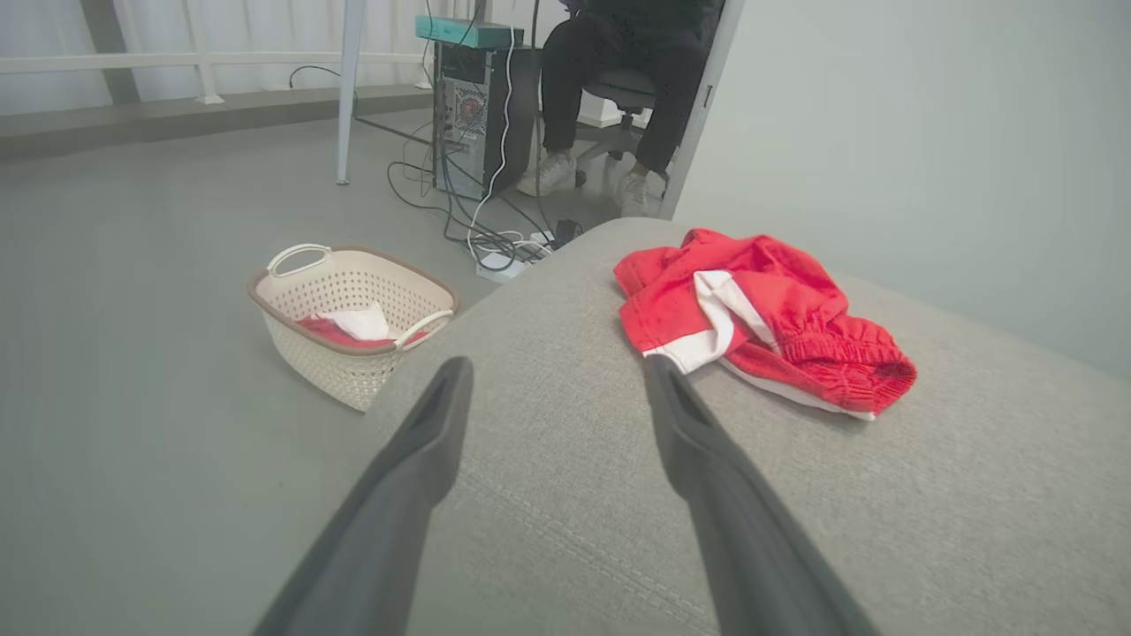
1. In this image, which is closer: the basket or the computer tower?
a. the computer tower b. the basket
b. the basket
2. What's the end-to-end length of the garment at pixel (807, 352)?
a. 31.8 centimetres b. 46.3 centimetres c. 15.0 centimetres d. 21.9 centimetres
d. 21.9 centimetres
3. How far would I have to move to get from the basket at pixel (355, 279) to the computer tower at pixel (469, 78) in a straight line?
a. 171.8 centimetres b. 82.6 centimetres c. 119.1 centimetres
b. 82.6 centimetres
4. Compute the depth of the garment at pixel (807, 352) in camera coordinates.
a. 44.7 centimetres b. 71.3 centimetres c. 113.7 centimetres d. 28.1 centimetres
d. 28.1 centimetres
